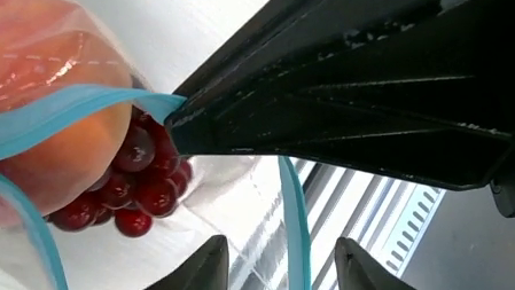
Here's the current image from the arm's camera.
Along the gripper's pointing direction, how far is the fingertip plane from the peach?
Approximately 20 millimetres
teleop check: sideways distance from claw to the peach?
72 millimetres left
